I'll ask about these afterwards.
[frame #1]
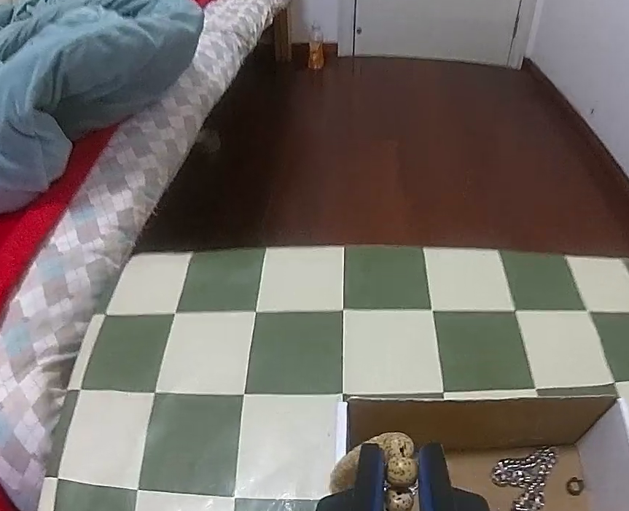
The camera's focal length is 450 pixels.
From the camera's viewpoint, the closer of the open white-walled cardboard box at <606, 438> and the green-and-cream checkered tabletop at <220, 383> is the open white-walled cardboard box.
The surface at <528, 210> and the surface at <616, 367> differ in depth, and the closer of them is the surface at <616, 367>.
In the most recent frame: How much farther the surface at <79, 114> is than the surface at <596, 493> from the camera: 28.5 centimetres.
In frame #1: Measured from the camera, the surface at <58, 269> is 43.0 centimetres away.
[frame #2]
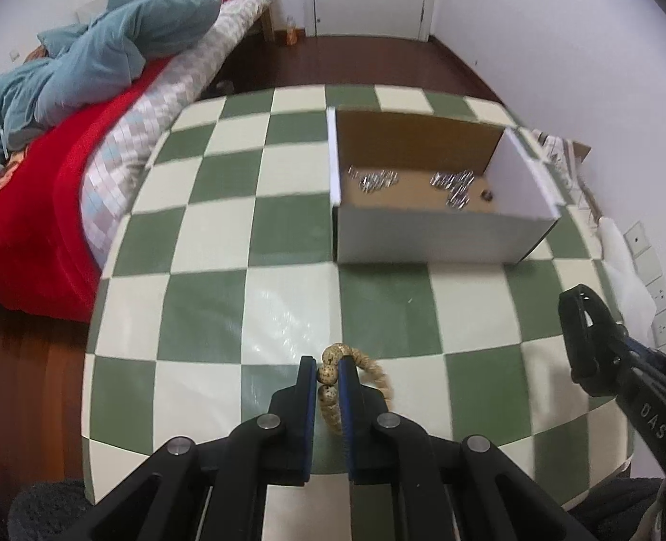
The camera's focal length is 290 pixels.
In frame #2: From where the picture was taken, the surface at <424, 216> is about 18.3 centimetres away.
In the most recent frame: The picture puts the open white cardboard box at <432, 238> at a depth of 20.6 centimetres.
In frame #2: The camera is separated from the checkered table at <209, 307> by 22.0 centimetres.
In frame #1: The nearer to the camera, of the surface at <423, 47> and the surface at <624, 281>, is the surface at <624, 281>.
